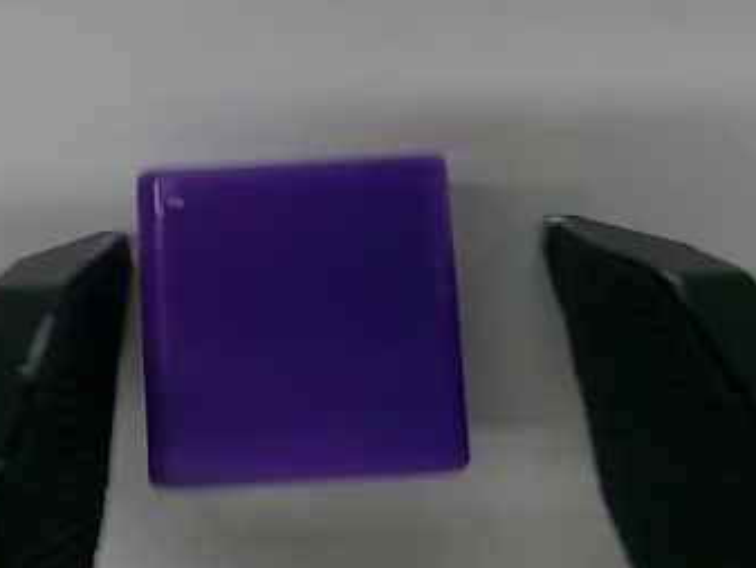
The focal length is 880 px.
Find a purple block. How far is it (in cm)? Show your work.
Location: (297, 284)
Opposite edges: (294, 165), (309, 479)
Apparent size = √((309 - 294)² + (479 - 165)²) = 314 px
Actual size ≈ 3.0 cm
Depth = focal length · actual size / apparent size = 880 · 3.0 / 314 = 8.4 cm
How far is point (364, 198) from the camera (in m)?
0.086
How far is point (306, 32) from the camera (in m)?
0.104
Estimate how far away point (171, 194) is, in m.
0.085
